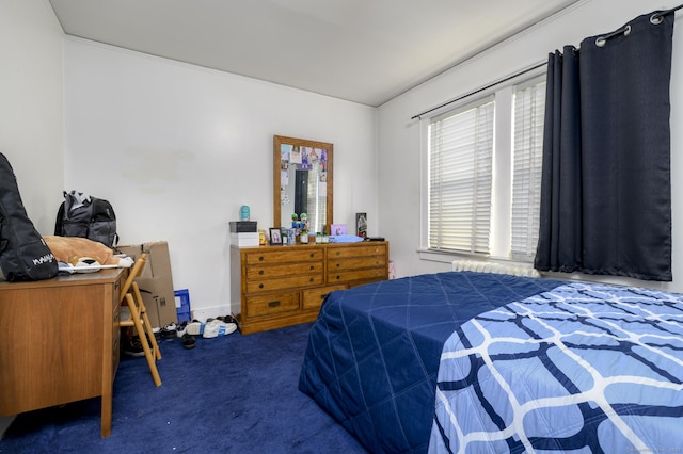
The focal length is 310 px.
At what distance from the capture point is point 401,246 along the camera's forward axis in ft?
12.5

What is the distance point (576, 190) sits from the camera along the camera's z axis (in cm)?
214

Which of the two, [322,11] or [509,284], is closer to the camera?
[509,284]

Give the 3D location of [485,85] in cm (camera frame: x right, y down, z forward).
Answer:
(129, -127, 278)

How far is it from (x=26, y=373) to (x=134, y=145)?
2068mm

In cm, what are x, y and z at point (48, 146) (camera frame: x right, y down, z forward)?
(-210, -58, 221)

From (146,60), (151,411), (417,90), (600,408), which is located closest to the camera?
(600,408)

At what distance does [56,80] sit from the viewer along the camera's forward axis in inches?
93.0

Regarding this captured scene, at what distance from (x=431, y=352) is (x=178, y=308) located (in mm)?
2615

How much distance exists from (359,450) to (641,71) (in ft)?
8.56

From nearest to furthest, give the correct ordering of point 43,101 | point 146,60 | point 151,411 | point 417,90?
point 151,411, point 43,101, point 146,60, point 417,90

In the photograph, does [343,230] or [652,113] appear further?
[343,230]

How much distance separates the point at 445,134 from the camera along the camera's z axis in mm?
3246

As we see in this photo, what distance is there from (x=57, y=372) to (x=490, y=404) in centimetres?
178

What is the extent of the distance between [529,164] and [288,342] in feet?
8.07

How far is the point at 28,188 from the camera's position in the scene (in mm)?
1895

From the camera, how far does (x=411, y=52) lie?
2826mm

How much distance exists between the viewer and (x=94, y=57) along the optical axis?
263cm

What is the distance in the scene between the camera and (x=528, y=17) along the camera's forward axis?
233 cm

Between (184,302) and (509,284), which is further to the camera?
(184,302)

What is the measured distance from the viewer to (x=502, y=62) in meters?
2.65

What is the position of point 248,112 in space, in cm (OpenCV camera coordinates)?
(-99, -122, 328)

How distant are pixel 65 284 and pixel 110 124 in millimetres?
1936
